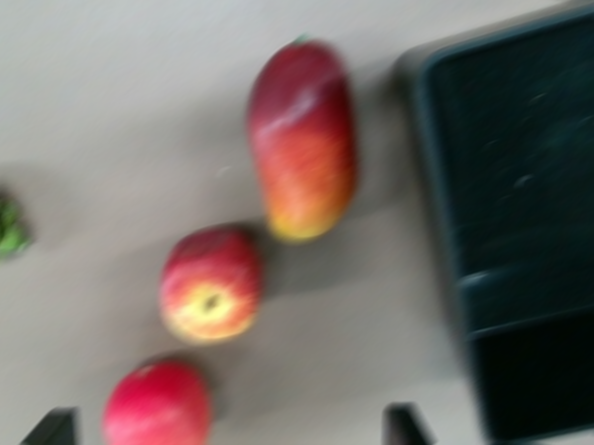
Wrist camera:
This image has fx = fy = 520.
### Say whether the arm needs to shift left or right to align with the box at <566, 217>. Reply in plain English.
Going by the photo, right.

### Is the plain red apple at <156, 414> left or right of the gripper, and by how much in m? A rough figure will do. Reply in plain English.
Around 0.07m left.

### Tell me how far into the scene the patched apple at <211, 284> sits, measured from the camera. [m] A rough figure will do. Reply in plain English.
I'd estimate 0.32m.

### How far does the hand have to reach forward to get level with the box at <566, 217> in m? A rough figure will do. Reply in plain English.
Estimated 0.20m.

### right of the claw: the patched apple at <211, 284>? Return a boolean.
false

